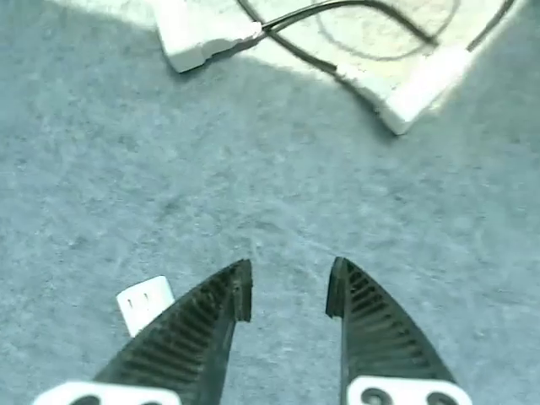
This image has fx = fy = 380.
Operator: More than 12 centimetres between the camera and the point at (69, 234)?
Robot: Yes
